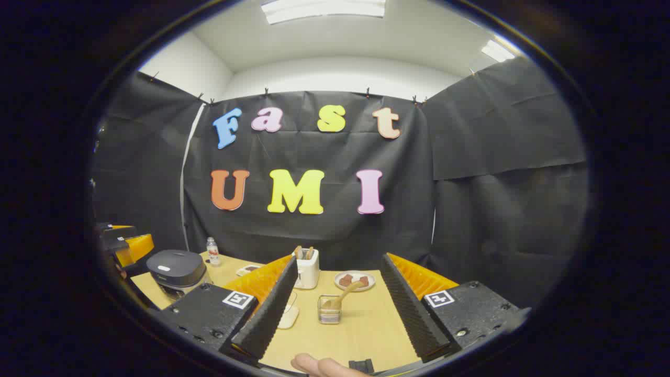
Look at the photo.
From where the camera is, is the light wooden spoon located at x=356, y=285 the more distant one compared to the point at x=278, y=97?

Nope.

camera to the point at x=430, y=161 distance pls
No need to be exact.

43 inches.

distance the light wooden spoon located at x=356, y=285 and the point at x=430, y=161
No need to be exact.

43 inches.

